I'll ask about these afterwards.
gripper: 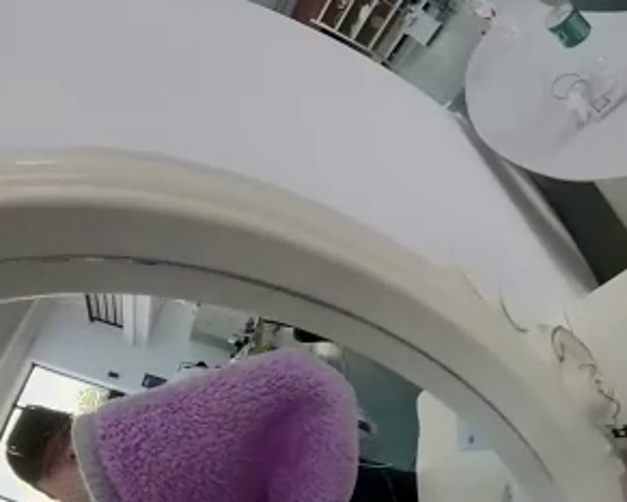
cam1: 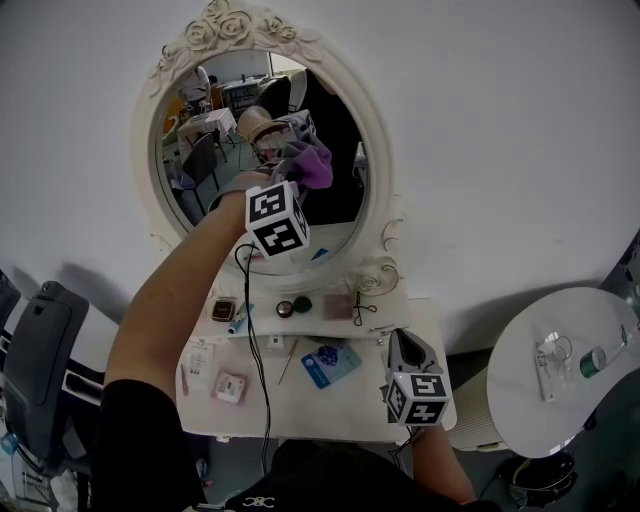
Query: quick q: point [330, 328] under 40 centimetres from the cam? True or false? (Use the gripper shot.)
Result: True
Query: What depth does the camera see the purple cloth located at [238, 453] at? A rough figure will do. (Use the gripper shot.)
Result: The purple cloth located at [238, 453] sits about 9 centimetres away.
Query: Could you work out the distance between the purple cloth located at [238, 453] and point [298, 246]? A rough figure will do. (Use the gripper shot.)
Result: About 10 centimetres, straight-line.
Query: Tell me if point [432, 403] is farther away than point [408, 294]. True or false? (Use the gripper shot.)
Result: True
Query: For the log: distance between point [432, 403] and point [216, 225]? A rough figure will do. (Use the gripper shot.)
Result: Around 73 centimetres, point to point.
